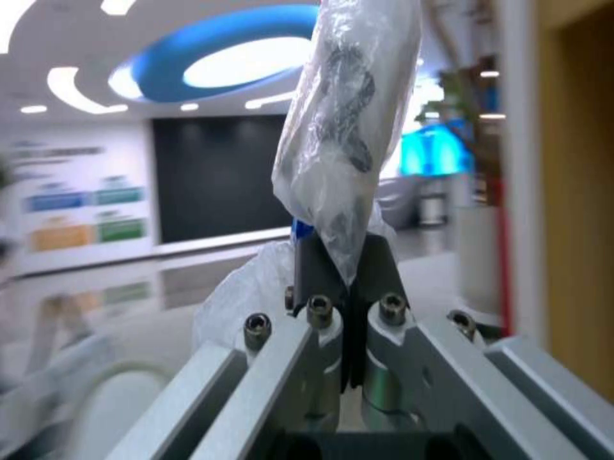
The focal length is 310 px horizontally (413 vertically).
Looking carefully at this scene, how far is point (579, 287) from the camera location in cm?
41.0

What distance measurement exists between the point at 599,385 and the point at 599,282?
11.3cm

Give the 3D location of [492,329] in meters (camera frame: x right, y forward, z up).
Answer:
(1.037, 1.733, -0.418)

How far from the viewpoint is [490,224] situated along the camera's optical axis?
1644 millimetres

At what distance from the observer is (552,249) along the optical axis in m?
0.409

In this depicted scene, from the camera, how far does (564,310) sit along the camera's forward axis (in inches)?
16.29

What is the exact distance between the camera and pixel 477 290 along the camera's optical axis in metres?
1.762

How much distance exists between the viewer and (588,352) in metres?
0.425

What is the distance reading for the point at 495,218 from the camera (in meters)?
1.624

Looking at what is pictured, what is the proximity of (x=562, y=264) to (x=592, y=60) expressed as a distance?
190 mm

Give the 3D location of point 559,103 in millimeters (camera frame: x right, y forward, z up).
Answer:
(308, 377, 116)

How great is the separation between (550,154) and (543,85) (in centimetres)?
6.6

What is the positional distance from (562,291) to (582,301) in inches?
1.28

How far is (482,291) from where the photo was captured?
1.734 metres

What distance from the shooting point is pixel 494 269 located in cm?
166.5

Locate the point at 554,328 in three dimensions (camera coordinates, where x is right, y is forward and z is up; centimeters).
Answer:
(34.0, 42.5, -10.2)
